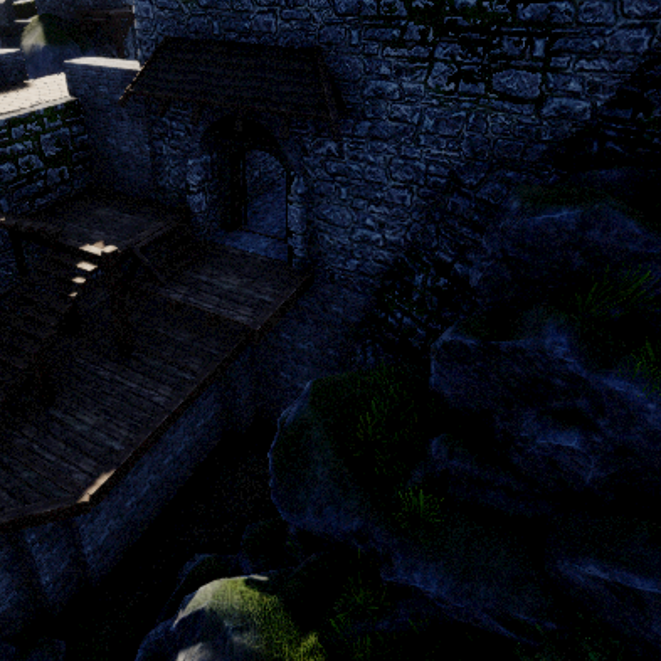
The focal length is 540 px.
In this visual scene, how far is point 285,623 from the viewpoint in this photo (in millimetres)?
10470

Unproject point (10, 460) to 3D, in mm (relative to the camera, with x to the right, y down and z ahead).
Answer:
(-7051, 2826, 11565)

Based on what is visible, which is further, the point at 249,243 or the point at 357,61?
the point at 249,243

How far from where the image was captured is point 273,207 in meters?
17.3

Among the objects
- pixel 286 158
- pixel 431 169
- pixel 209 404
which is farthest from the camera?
pixel 209 404

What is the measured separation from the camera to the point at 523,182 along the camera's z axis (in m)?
10.5

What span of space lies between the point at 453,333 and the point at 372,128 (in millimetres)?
4836

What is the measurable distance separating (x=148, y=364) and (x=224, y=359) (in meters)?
2.04

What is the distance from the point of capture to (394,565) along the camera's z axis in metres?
10.2

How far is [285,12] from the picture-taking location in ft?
35.6

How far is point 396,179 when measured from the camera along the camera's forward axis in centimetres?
1204

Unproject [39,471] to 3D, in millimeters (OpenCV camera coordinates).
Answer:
(-6248, 2988, 11363)

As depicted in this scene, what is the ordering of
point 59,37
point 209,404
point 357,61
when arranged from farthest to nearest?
point 59,37
point 209,404
point 357,61

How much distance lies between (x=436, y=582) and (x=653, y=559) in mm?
3118

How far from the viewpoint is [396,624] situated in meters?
10.2

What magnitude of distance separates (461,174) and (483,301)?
9.28 feet

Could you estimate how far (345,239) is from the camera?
13453 mm

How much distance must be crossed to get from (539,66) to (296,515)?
9.58 m

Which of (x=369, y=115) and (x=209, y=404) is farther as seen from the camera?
(x=209, y=404)

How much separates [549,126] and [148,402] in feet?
35.0

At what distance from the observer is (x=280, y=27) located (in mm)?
11060

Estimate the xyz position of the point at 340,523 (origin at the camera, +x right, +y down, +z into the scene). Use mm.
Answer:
(100, 3445, 10669)

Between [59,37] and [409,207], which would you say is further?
[59,37]
